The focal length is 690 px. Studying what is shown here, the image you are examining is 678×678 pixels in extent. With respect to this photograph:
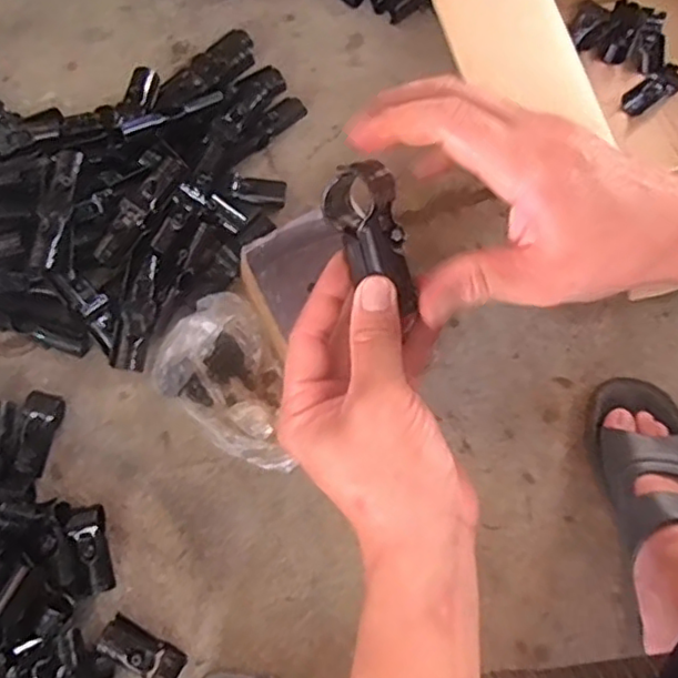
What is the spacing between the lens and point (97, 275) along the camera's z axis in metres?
0.750

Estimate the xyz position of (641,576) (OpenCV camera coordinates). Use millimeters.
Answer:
(282, 221, 666)

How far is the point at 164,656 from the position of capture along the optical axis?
64.6cm

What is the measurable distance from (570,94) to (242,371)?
43.7cm

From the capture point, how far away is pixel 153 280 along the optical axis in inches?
28.37

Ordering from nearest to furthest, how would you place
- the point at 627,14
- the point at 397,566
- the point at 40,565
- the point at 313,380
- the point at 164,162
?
the point at 397,566 → the point at 313,380 → the point at 40,565 → the point at 164,162 → the point at 627,14

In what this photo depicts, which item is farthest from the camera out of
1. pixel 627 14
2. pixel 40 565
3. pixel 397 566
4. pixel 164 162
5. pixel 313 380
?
pixel 627 14

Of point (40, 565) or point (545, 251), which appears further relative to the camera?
point (40, 565)

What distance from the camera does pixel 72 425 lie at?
71.6 cm

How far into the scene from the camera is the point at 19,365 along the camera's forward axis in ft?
2.370

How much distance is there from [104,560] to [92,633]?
2.57 inches

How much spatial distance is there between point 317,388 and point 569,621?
0.514 metres

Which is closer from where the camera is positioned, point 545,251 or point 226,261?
point 545,251

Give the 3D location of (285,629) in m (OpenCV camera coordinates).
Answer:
(-0.053, 0.286, 0.685)

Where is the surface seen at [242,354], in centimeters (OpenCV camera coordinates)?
(-10.3, 1.6, 73.2)

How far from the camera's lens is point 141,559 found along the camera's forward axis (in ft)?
2.240

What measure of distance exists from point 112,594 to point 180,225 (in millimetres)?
377

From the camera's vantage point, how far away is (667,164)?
767 millimetres

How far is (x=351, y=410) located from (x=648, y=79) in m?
0.698

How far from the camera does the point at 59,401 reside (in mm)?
698

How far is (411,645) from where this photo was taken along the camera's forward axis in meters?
0.292

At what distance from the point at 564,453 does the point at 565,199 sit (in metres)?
0.501

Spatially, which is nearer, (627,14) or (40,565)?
(40,565)
